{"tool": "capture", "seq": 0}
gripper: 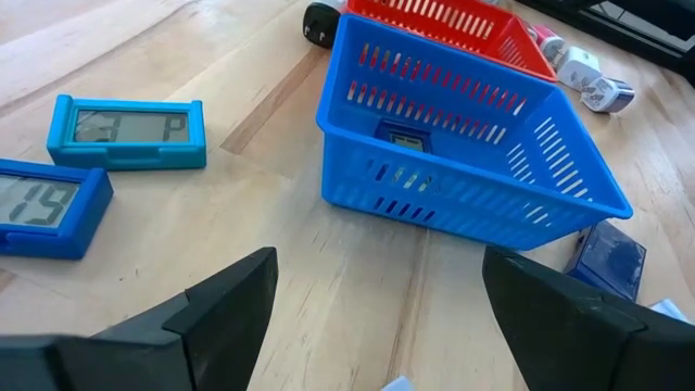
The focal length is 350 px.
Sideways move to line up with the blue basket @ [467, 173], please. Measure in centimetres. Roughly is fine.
Right: 4 centimeters.
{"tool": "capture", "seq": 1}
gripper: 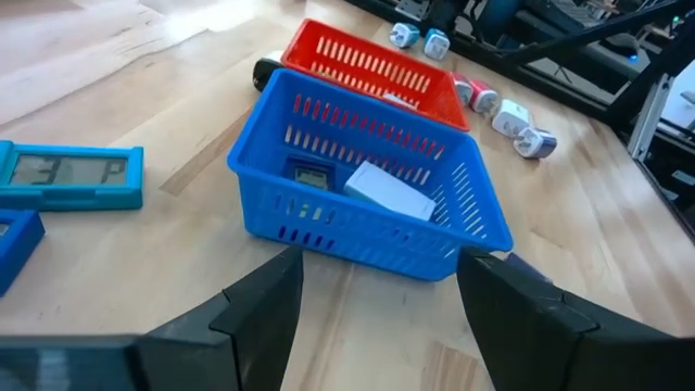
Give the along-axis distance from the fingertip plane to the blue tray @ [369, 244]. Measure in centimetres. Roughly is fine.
About 8 centimeters.
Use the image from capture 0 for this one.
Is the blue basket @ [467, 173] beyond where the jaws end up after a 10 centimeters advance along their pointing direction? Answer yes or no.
No.
